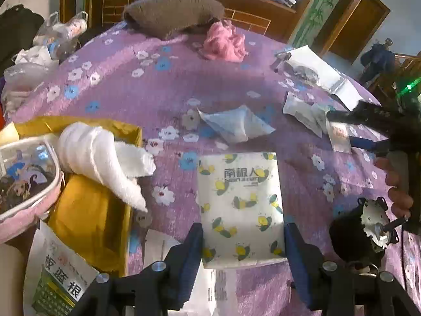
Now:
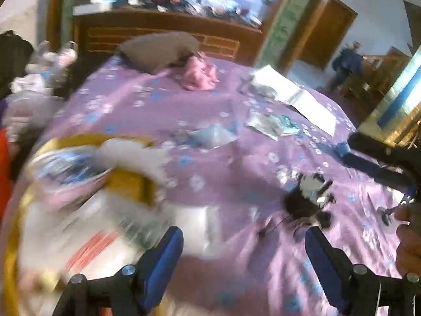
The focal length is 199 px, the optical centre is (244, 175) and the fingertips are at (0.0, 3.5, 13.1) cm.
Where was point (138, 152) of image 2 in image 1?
[105, 150]
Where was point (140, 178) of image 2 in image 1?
[107, 194]
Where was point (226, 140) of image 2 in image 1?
[256, 131]
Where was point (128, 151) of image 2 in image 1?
[91, 146]
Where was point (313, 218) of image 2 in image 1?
[366, 261]
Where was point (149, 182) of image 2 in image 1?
[120, 202]
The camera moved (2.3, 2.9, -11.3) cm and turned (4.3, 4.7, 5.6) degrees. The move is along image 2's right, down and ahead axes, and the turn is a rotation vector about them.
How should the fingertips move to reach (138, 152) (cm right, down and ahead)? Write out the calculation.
Same point in image 1: (105, 150)
Lens distortion: too large to triangulate
Estimated depth ≈ 20.9 cm
Right of the camera ≈ -12.5 cm
Down from the camera ≈ -2.7 cm
Offset = (right, down, depth) - fingertips = (-12.5, -2.7, 20.9) - (0.0, 3.5, 13.1) = (-12.5, -6.2, 7.8) cm
Between the fingers? no
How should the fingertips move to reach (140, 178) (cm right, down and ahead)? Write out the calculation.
Same point in image 1: (107, 194)
Lens distortion: too large to triangulate
Estimated depth ≈ 21.7 cm
Right of the camera ≈ -12.6 cm
Down from the camera ≈ 0.3 cm
Offset = (right, down, depth) - fingertips = (-12.6, 0.3, 21.7) - (0.0, 3.5, 13.1) = (-12.6, -3.2, 8.6) cm
Between the fingers? no
